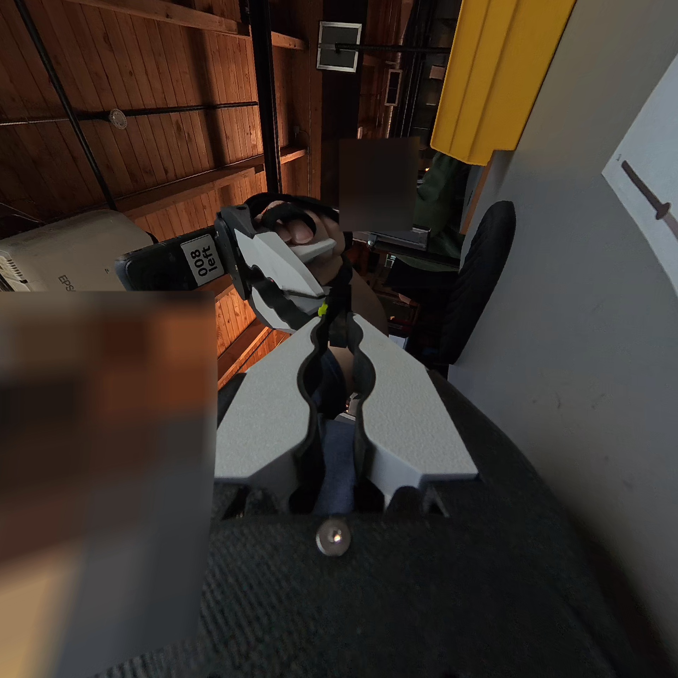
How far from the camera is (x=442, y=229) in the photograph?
94.4cm

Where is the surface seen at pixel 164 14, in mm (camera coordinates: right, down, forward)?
(-1333, -2473, 2167)

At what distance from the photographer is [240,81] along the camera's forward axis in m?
3.397

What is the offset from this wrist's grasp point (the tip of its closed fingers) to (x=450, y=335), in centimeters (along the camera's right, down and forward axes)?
(12.9, 0.9, 17.0)

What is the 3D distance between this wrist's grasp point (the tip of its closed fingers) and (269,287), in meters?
0.089

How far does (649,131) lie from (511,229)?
15.2cm

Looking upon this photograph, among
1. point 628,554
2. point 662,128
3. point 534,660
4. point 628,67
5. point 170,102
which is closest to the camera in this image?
point 534,660

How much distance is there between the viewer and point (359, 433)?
7.3 centimetres

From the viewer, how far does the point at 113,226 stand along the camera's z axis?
1690 mm

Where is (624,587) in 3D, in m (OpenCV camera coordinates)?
(0.069, 0.060, 0.068)

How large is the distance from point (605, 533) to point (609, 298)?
7.6cm

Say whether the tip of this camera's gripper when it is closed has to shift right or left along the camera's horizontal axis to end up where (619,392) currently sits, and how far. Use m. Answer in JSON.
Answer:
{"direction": "right", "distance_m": 0.087}

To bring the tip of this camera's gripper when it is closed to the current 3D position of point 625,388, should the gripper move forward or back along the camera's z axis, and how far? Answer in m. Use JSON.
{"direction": "back", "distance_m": 0.069}

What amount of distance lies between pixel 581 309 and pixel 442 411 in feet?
0.286

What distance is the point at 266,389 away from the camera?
8.8cm

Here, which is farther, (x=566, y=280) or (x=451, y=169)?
(x=451, y=169)

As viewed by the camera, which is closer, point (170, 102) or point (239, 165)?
point (170, 102)

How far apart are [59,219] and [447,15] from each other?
6.342 metres

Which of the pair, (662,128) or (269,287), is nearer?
(662,128)

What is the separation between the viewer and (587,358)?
0.105m

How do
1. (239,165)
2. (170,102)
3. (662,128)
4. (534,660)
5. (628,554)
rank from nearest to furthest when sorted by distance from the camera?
(534,660), (628,554), (662,128), (170,102), (239,165)

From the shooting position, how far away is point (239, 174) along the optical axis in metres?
3.402

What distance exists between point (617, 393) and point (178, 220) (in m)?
3.786

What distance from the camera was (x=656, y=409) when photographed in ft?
0.239

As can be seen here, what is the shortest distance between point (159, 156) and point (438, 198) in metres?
3.008

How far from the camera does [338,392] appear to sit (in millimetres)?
418

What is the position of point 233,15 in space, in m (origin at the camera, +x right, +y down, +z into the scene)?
(-1.135, -3.469, 3.052)
